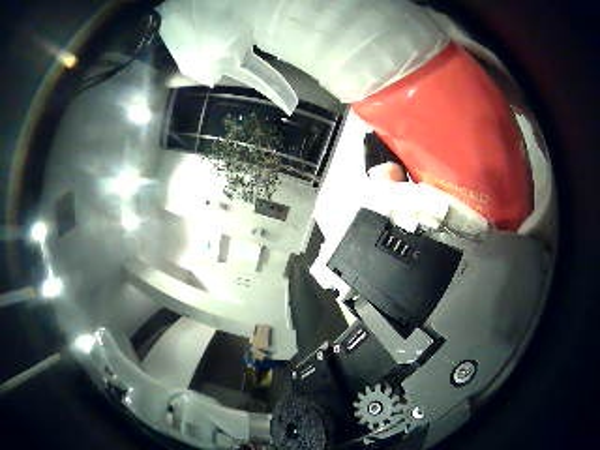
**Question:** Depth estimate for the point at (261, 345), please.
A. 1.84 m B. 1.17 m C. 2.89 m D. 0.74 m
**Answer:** A

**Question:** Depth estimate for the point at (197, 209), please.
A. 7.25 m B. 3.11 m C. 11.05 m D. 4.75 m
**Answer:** B

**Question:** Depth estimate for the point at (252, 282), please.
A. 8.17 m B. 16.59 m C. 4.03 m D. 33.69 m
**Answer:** C

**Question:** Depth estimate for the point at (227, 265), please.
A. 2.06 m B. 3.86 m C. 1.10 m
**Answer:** B

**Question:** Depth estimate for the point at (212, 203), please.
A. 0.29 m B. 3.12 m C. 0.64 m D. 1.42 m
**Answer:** B

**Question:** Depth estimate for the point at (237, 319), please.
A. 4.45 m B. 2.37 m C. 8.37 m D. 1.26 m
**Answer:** B

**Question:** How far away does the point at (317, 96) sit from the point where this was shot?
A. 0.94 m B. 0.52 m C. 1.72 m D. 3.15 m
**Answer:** C

